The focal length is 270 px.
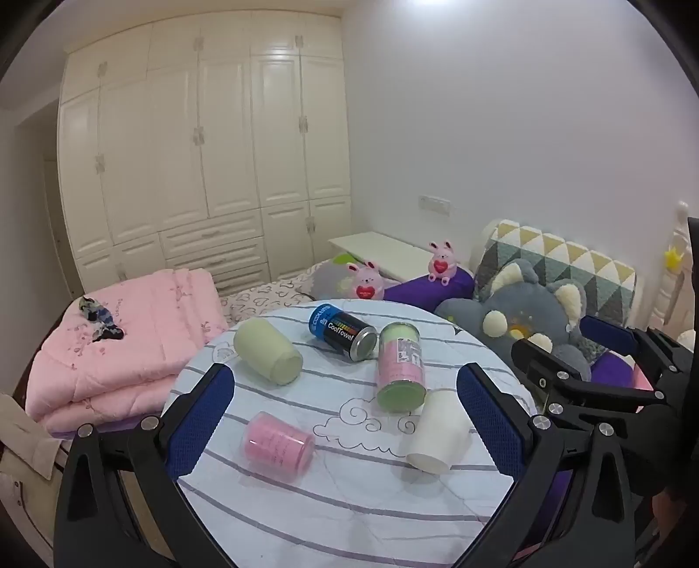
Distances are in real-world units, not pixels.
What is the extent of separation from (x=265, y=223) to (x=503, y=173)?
1617 mm

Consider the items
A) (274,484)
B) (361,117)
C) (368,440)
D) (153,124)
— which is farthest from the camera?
(361,117)

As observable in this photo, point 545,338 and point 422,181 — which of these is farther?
point 422,181

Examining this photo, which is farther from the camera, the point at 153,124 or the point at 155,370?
the point at 153,124

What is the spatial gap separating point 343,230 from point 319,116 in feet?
3.258

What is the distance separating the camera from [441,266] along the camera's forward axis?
3.172ft

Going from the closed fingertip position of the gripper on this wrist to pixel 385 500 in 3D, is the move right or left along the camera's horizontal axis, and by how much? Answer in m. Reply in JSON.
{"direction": "right", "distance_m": 0.044}

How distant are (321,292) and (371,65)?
64.56 inches

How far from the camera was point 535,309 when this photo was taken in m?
0.686

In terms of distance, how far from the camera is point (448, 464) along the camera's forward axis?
0.213 meters

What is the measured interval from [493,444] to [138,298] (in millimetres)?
1372

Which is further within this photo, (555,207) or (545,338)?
(555,207)

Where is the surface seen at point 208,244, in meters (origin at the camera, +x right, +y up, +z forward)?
(-0.984, 0.318, 1.770)

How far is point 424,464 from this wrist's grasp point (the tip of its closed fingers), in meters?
0.204

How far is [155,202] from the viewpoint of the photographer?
1466mm

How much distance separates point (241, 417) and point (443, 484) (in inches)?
10.75

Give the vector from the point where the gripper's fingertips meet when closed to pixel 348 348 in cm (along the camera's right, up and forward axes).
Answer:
(0.9, -5.9, 27.7)

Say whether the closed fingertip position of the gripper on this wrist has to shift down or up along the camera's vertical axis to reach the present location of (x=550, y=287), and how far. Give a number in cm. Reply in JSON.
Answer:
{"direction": "up", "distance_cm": 3.6}

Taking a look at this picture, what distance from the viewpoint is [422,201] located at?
150.7 centimetres

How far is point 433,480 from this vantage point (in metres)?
0.228

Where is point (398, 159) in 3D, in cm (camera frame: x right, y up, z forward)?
(35.4, 82.3, 156.3)

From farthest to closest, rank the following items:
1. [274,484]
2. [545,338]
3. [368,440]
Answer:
[545,338], [368,440], [274,484]

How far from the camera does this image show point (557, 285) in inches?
26.27

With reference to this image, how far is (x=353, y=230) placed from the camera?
7.494ft

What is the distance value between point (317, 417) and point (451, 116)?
4.738ft

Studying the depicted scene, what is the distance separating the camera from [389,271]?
1357mm

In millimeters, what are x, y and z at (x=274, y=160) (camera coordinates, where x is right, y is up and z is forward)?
(-508, 941, 1786)
